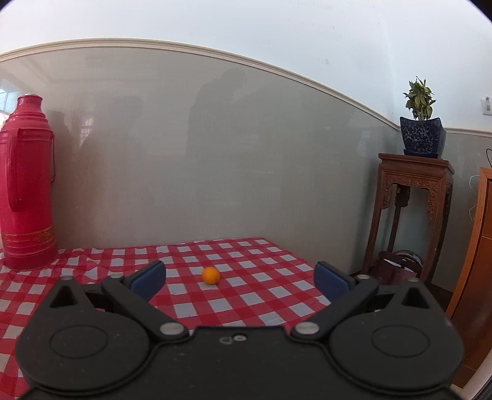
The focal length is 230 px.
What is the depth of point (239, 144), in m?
0.628
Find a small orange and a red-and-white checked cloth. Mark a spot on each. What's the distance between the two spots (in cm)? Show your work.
Small orange: pixel (211, 275), depth: about 38.6 cm
Red-and-white checked cloth: pixel (246, 295), depth: about 36.5 cm
Difference across the image: about 6.8 cm
Depth difference = 38.6 - 36.5 = 2.1 cm
Total distance = sqrt(difference across the image^2 + depth difference^2) = sqrt(6.8^2 + 2.1^2) = 7.1 cm
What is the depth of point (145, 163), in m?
0.526
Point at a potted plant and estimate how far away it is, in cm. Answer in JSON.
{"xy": [423, 123], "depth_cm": 62.9}
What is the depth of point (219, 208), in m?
0.635
